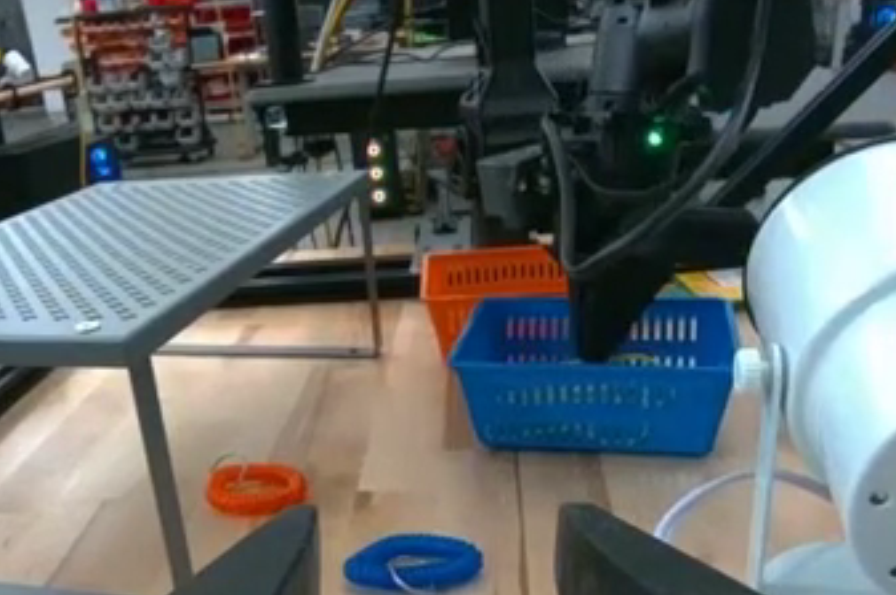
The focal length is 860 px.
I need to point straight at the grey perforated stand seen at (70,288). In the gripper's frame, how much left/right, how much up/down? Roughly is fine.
Move the gripper 15 centimeters to the left and 4 centimeters down.
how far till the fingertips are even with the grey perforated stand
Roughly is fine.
About 29 centimeters.
